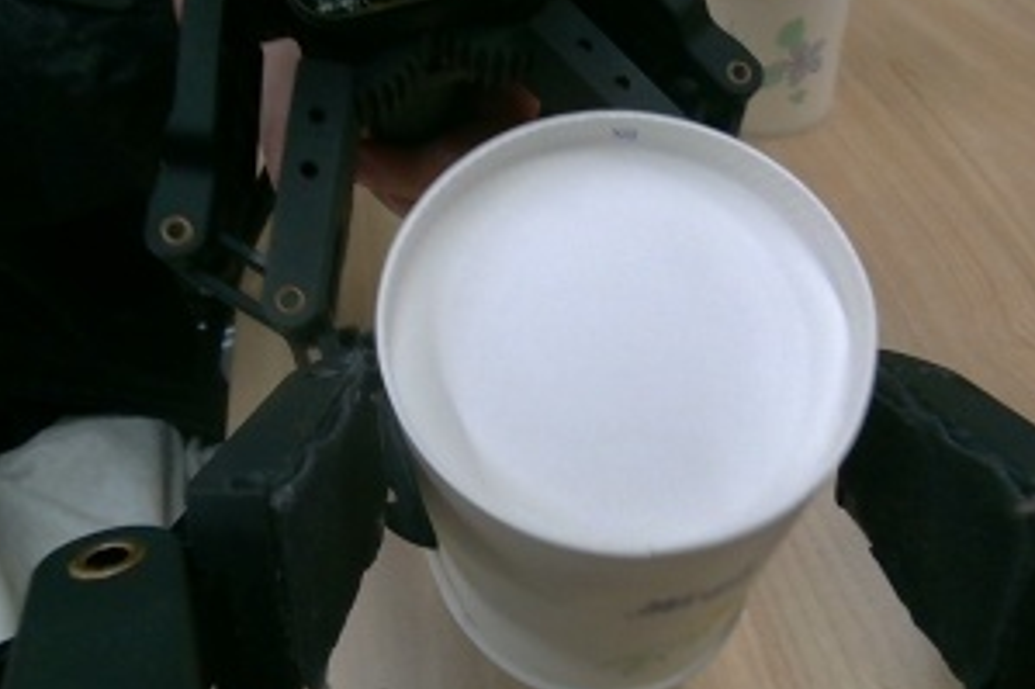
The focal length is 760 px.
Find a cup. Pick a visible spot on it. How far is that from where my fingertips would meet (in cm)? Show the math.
Where the fingertips would meet: pixel (612, 403), depth ≈ 11.2 cm
Cup: pixel (624, 341), depth ≈ 8.5 cm
Ahead = object depth − fingertip depth = 8.5 − 11.2 = -2.7 cm
Right of the fingertips ≈ -0.1 cm
Down from the fingertips ≈ -0.9 cm
Total distance = √(ahead² + right² + down²) = √((-2.7)² + (-0.1)² + (-0.9)²) = 2.8 cm
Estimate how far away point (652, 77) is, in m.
0.164
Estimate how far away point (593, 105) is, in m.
0.151
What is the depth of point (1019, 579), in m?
0.067
